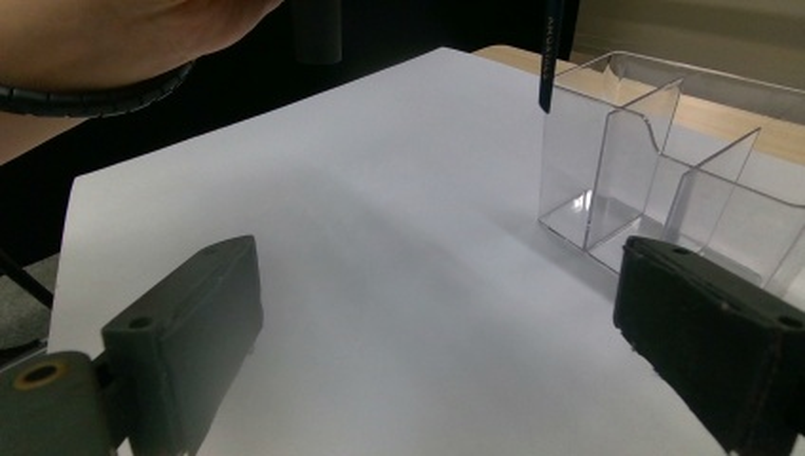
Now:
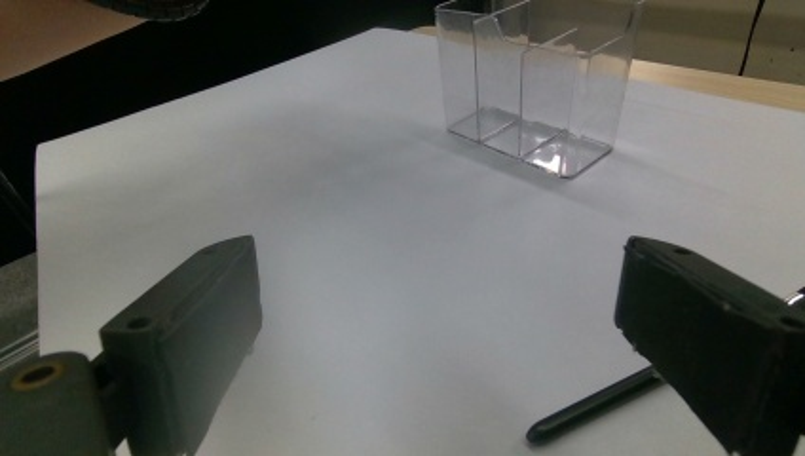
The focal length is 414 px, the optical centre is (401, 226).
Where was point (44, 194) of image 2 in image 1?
[71, 251]
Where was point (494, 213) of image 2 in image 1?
[616, 387]
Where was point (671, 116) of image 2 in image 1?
out of view
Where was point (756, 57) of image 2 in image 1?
out of view
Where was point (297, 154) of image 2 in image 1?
[350, 234]
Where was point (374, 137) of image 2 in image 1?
[446, 219]
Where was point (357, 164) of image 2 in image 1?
[425, 262]
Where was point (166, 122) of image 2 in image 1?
[207, 161]
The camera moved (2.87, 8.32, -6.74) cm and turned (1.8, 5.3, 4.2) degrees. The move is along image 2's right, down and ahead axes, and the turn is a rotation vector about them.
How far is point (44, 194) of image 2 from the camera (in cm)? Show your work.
Match in image 1: (71, 251)
Lens distortion: small
Corrected for the turn = (71, 251) rotated by (-1.8, -5.3, -4.2) degrees = (5, 294)
Shift in y = 294 - 194 = 100 px
Pixels from centre = 294 - 226 = 68 px
Depth = (focal length * move down - pixels from centre * move ahead) / shift = (414 * 8.32 - 68 * (-6.74)) / 100 = (3444.48 - (-458.32)) / 100 = 3902.8 / 100 = 39.0 cm
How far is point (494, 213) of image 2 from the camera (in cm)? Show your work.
Match in image 1: (616, 387)
Lens distortion: small
Corrected for the turn = (616, 387) rotated by (-1.8, -5.3, -4.2) degrees = (583, 380)
Shift in y = 380 - 213 = 167 px
Pixels from centre = 380 - 226 = 154 px
Depth = (focal length * move down - pixels from centre * move ahead) / shift = (414 * 8.32 - 154 * (-6.74)) / 167 = (3444.48 - (-1037.96)) / 167 = 4482.44 / 167 = 26.8 cm
